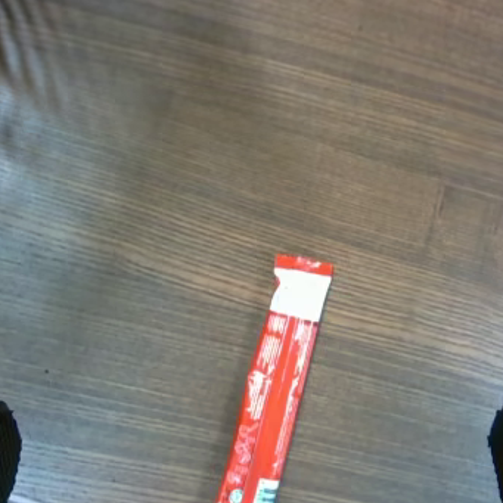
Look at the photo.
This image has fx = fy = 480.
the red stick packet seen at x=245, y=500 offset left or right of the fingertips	0.005 m to the left
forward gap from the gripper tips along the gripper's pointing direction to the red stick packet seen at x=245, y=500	0.090 m
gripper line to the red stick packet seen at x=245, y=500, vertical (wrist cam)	0.142 m down
